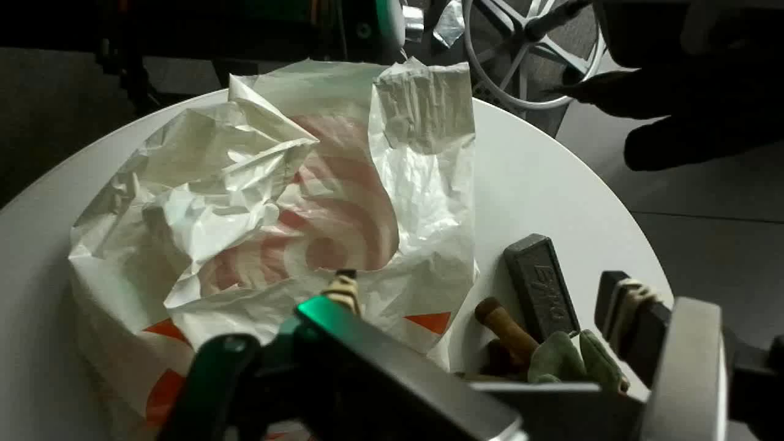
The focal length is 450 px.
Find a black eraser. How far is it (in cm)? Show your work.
Location: (538, 288)
Opposite edges: (516, 294), (563, 279)
Size in the image = √((563 − 516)² + (294 − 279)²) = 49 px
True size ≈ 5.6 cm
Distance = focal length × true size / size in the image = 450 × 5.6 / 49 = 51.4 cm
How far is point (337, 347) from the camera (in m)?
0.102
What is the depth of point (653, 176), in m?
1.213
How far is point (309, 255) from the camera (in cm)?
46.2
